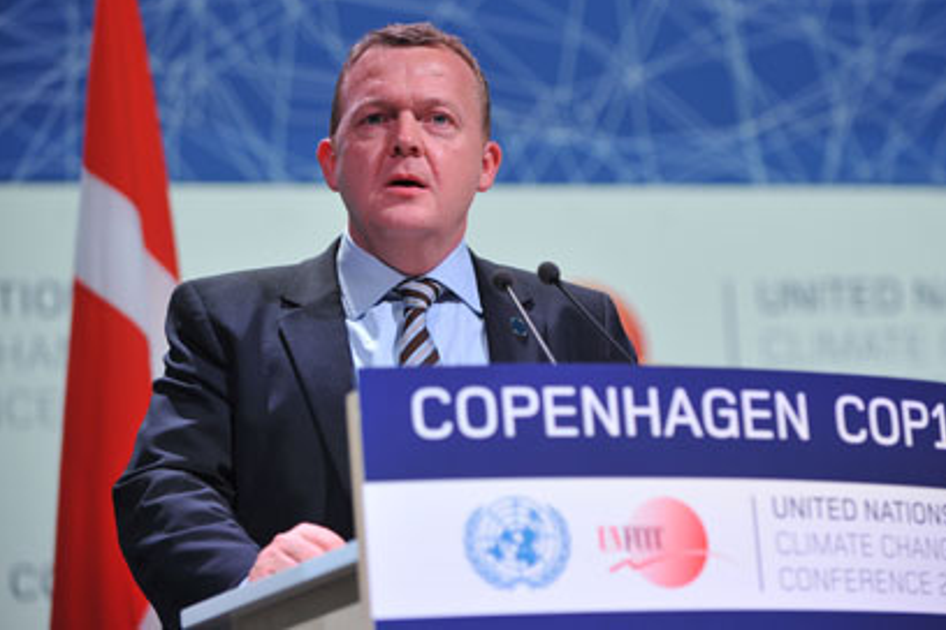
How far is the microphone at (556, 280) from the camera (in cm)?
495.7
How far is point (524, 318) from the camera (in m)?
4.984
